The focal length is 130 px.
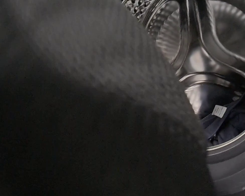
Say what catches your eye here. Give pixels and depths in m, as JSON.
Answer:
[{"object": "dark blue clothes", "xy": [235, 118], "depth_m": 0.219}]

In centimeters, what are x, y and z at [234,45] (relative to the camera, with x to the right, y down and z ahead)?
(28.4, -14.0, 24.0)

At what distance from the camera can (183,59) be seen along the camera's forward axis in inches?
13.61

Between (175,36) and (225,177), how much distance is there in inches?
15.36

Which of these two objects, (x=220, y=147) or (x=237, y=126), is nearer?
(x=220, y=147)

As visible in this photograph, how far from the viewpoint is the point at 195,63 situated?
327 millimetres

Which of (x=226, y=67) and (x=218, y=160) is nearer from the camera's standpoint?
(x=218, y=160)

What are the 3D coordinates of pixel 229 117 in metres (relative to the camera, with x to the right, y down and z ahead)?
(0.240, 0.050, 0.232)

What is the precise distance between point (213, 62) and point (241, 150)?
0.264 metres

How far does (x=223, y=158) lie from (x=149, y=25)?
459 mm

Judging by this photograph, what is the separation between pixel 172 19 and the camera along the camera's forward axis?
0.358m

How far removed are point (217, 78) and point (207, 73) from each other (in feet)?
0.110

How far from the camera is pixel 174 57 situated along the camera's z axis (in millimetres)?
378

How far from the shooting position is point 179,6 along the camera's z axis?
32.2cm

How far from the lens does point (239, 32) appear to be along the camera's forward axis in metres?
0.227

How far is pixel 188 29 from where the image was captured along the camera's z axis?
0.311 metres

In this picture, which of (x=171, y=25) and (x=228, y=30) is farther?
(x=171, y=25)

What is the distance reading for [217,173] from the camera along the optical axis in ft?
0.397
